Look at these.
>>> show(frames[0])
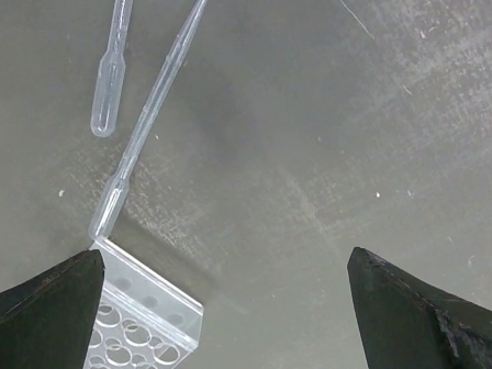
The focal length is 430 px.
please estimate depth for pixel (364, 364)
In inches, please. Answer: 10.5
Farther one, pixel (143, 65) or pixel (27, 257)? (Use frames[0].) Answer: pixel (27, 257)
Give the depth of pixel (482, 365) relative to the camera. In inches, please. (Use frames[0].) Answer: 2.8
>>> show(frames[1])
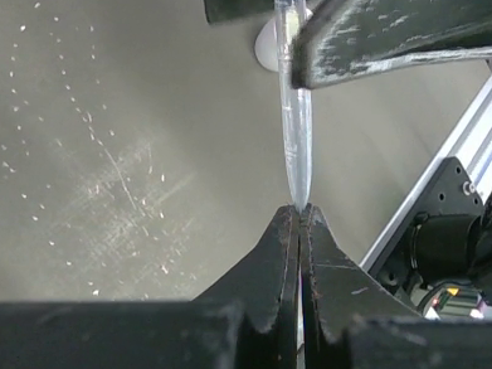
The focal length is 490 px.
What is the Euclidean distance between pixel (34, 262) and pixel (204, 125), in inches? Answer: 5.1
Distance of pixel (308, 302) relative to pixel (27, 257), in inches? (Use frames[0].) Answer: 6.6
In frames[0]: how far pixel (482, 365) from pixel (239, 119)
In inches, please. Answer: 6.3
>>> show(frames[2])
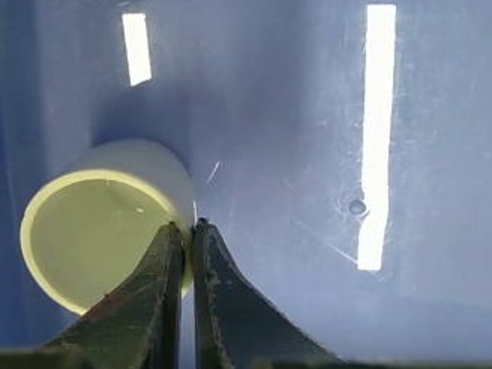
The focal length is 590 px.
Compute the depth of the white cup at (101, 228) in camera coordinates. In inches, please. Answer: 6.6
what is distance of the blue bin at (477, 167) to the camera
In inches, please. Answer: 6.7
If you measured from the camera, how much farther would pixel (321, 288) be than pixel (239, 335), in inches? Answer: 4.4
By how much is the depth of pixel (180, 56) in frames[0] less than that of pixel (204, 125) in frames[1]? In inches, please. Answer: 4.9
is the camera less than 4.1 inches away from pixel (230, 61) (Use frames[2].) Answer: No
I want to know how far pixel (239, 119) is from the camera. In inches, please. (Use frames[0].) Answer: 8.4
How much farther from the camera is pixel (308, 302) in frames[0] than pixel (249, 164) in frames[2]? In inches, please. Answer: 3.0
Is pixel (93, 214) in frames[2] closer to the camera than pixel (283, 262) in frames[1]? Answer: No
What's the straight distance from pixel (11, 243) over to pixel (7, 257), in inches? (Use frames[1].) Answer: 0.3
